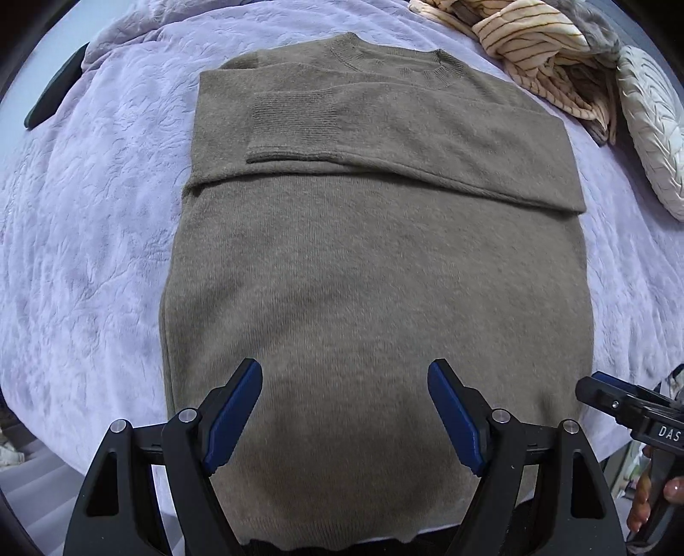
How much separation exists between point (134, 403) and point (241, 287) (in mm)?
155

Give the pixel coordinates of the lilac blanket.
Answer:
[86,240]

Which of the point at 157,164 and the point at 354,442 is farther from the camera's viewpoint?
the point at 157,164

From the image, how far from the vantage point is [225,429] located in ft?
0.242

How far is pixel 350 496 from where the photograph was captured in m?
0.154

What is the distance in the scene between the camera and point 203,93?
0.200m

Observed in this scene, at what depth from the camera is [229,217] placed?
0.192 m

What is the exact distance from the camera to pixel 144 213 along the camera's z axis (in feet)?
0.625

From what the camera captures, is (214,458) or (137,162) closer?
(214,458)

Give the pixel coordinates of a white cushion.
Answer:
(654, 128)

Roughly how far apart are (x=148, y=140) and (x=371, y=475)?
1.273ft

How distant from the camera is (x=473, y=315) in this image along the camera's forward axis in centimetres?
18.7

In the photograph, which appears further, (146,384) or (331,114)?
(331,114)

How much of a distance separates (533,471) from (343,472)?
197 millimetres

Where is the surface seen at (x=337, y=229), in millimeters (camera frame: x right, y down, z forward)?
(-5, -45, 192)

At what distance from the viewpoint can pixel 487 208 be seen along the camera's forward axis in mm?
205

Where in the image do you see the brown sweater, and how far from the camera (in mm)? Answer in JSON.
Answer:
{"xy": [376, 274], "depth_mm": 189}

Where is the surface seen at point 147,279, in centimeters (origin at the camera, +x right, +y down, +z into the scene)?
(-17.1, -1.1, 18.4)

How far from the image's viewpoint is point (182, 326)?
0.178m

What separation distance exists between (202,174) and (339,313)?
0.555ft
